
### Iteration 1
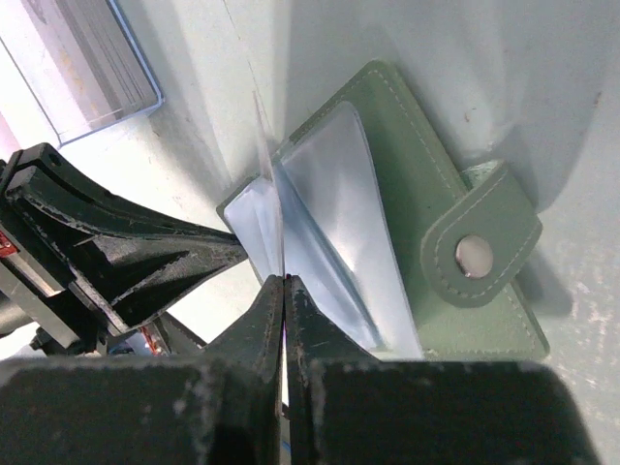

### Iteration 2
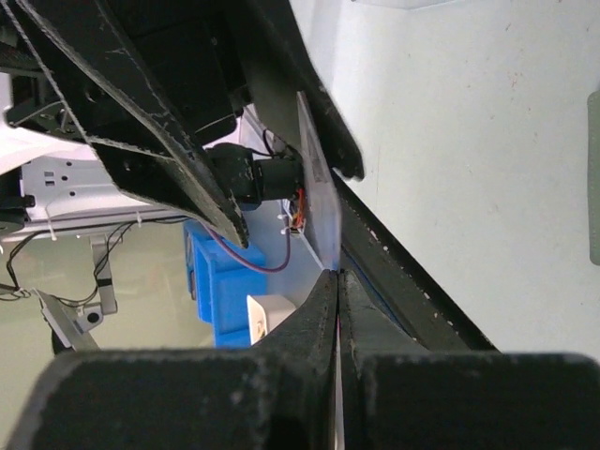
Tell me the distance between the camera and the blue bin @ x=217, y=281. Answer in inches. 31 inches.
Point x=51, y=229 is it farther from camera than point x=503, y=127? Yes.
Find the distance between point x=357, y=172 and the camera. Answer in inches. 6 inches.
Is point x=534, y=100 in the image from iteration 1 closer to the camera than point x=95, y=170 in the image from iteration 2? Yes.
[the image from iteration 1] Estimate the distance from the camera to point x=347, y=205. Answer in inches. 6 inches.
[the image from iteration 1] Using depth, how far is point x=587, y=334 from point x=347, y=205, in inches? 3 inches.
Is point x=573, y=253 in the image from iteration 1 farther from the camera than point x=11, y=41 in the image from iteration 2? No.
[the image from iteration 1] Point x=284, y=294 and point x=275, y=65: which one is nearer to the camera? Point x=284, y=294.
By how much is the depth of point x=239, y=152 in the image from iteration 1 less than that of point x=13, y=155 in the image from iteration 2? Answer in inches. 6 inches.
